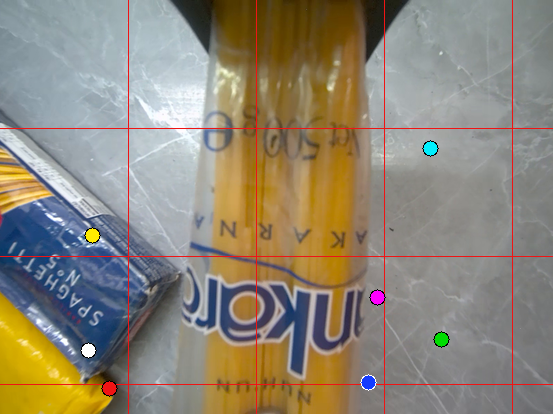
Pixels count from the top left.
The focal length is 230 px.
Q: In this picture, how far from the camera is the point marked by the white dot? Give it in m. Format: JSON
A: {"value_m": 0.147}
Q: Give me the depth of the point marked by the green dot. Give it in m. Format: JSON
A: {"value_m": 0.151}
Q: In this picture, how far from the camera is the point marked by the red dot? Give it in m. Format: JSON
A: {"value_m": 0.161}
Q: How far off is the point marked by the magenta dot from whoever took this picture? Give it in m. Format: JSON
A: {"value_m": 0.158}
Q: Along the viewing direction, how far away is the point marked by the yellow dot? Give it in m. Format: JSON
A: {"value_m": 0.150}
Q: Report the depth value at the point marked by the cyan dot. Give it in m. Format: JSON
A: {"value_m": 0.161}
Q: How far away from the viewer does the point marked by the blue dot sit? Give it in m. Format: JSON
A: {"value_m": 0.155}
